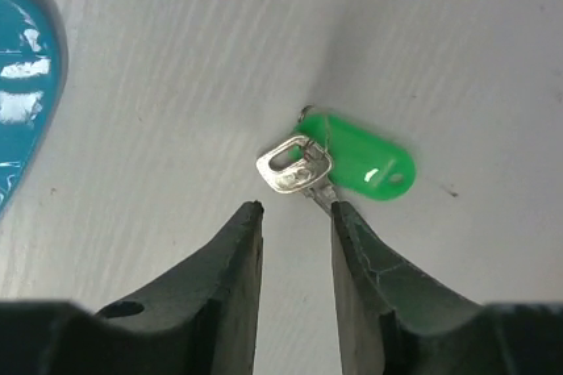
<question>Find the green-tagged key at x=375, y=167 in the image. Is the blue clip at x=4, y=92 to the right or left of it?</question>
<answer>left</answer>
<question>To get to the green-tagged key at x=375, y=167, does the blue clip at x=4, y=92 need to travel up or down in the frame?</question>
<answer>down</answer>
